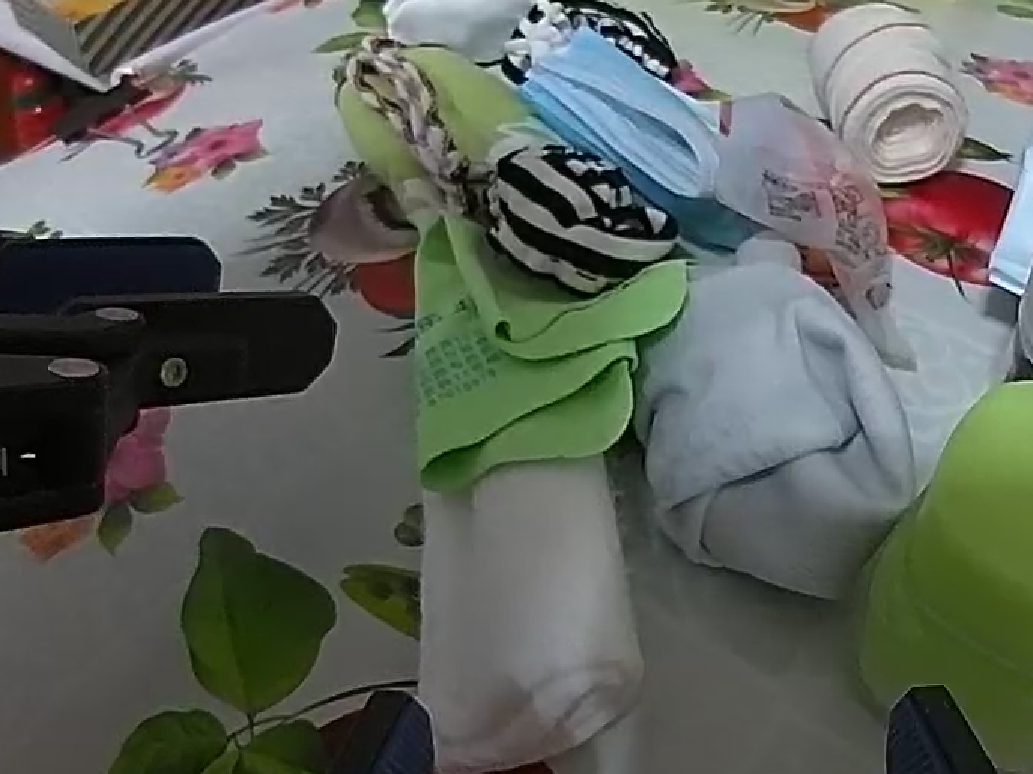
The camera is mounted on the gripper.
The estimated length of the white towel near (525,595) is 5.7 centimeters.
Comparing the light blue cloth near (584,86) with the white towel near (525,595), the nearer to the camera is the white towel.
